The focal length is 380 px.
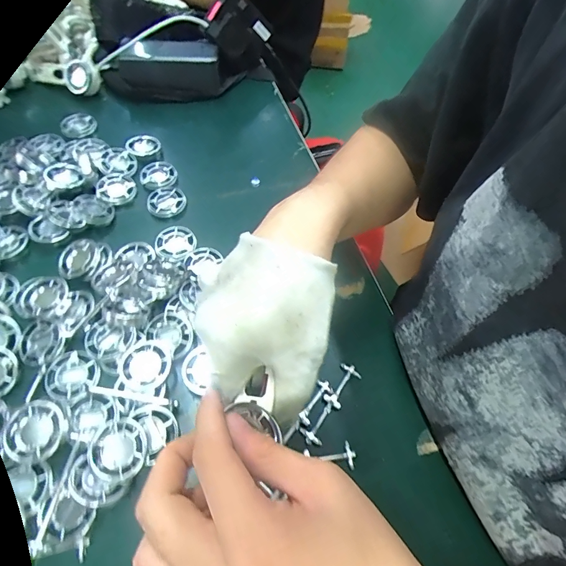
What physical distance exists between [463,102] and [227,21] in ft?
1.261

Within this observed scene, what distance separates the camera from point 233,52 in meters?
0.527

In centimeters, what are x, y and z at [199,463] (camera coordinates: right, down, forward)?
(-3.6, 7.9, 16.7)

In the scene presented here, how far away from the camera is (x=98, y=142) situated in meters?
0.454

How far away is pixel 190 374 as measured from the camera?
0.305 m

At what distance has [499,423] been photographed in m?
0.242

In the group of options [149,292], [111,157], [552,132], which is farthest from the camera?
[111,157]

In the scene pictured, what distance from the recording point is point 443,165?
31.2 cm

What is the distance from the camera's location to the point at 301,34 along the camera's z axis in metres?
0.848

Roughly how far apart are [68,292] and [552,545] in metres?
0.397

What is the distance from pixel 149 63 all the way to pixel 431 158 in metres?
0.416

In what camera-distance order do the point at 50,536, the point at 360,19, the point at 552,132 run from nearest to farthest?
the point at 552,132, the point at 50,536, the point at 360,19

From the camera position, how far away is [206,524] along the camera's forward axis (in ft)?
0.542

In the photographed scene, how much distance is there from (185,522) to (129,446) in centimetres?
11.6

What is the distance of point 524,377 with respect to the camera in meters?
0.225

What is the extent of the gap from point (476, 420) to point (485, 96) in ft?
0.714

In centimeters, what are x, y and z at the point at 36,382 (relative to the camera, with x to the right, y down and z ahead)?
(-18.8, 7.6, 29.2)

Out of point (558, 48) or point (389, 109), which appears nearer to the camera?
point (558, 48)

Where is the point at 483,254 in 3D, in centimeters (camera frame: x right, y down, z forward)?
(11.4, -1.6, 21.6)

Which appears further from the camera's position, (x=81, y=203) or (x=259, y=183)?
(x=259, y=183)

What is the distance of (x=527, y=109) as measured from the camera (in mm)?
206

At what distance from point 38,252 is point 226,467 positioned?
12.71 inches
